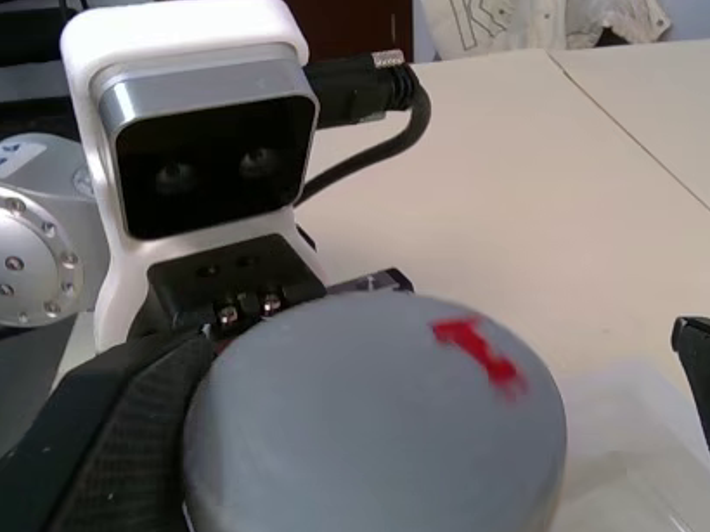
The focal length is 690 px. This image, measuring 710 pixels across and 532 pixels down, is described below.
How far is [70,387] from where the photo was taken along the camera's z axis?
0.07 meters

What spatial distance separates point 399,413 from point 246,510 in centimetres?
2.1

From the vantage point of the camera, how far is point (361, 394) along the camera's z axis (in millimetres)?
87

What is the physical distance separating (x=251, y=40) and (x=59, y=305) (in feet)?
0.49

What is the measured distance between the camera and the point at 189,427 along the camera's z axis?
8.8 cm

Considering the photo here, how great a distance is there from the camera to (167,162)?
0.498ft

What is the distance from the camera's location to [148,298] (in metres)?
0.18

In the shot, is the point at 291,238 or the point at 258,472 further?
the point at 291,238

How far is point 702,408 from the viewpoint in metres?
0.09

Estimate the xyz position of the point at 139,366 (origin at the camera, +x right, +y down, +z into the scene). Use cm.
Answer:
(-2.4, 1.1, 7.6)

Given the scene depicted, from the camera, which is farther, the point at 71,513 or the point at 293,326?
the point at 293,326

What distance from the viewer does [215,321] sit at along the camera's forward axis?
0.16 metres

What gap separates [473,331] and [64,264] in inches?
7.55

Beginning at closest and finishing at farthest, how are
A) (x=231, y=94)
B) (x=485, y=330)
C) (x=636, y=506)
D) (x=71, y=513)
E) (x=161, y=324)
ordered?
(x=71, y=513) → (x=485, y=330) → (x=231, y=94) → (x=161, y=324) → (x=636, y=506)

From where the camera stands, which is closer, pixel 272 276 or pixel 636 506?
pixel 272 276

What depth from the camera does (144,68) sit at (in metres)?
0.14

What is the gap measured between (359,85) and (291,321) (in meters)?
0.10

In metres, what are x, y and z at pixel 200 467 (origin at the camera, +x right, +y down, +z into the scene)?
(-0.019, 0.024, 0.083)

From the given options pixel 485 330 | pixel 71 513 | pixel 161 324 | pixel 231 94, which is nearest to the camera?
pixel 71 513

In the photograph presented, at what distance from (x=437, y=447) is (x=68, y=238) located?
0.651 ft

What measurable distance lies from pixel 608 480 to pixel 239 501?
251 millimetres

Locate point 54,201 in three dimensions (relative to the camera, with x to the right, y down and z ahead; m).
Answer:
(-0.102, -0.022, 0.238)

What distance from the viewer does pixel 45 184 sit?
24.1cm
